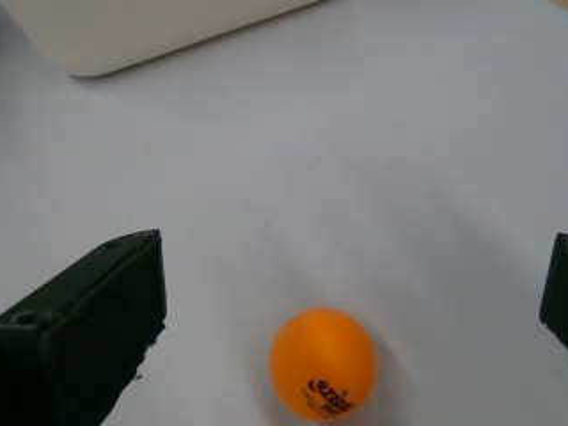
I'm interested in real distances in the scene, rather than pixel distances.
### Distance between the spot at (x=426, y=94) and the spot at (x=252, y=135) please
A rough figure will do.
Around 11 cm.

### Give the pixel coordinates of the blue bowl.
I can't spot any blue bowl.

### Can you tell how far the spot at (x=260, y=249) is from the camera? A rough figure will do.
I'd estimate 19 cm.

### Find a ball. Give the pixel, then the depth in cm.
(x=322, y=364), 12 cm

